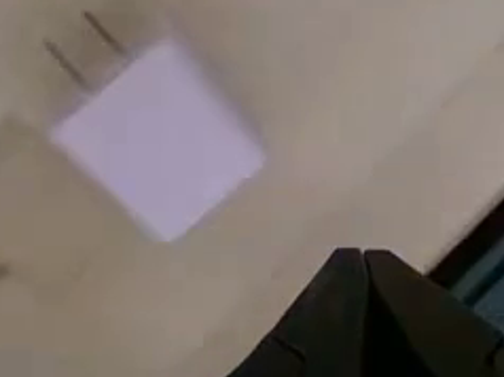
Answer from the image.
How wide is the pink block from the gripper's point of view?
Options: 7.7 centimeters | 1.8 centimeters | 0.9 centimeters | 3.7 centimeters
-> 3.7 centimeters
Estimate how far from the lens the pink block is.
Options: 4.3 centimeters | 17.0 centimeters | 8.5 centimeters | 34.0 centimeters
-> 17.0 centimeters
